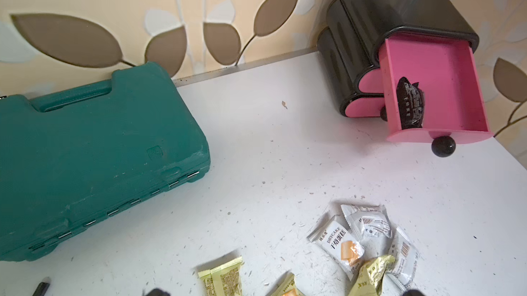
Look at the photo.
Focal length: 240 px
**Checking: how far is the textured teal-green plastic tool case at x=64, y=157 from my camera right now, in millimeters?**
About 278 mm from the camera.

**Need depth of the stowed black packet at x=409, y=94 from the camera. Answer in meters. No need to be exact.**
0.34 m, roughly.

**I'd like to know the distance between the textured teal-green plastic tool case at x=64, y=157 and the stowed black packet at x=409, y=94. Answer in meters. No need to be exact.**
About 0.45 m, straight-line.

